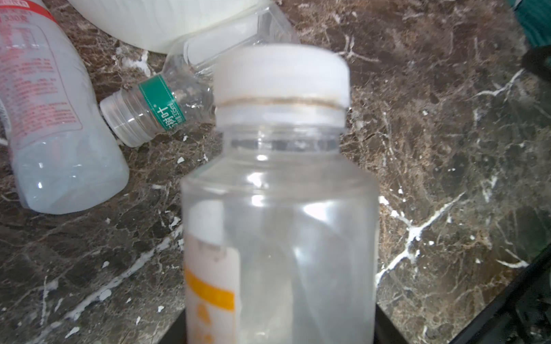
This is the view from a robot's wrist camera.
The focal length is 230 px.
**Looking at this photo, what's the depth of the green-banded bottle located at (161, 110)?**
178 millimetres

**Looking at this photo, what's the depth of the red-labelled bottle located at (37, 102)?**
142 millimetres

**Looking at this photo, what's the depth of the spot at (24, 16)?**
158 millimetres

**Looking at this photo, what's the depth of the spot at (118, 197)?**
195 millimetres

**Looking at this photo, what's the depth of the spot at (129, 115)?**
171 millimetres

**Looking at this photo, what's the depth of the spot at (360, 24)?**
302 millimetres

